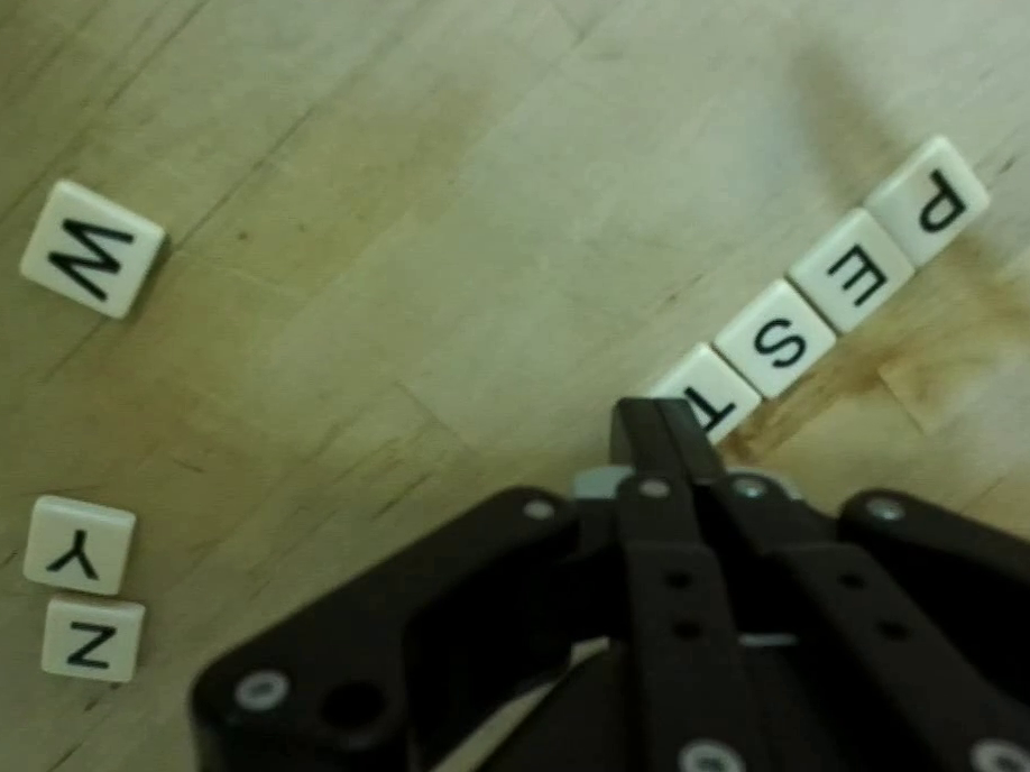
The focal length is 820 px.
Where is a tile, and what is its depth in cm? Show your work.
Pixel: (88, 257)
Edge pixels: (68, 298), (113, 202)
Size in the image = sqrt((113 - 68)^2 + (298 - 202)^2) = 106 px
Physical size ≈ 1.9 cm
Distance from the camera = focal length * physical size / size in the image = 820 * 1.9 / 106 = 14.7 cm
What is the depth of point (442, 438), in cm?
17.1
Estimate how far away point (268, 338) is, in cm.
15.8
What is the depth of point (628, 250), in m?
0.16
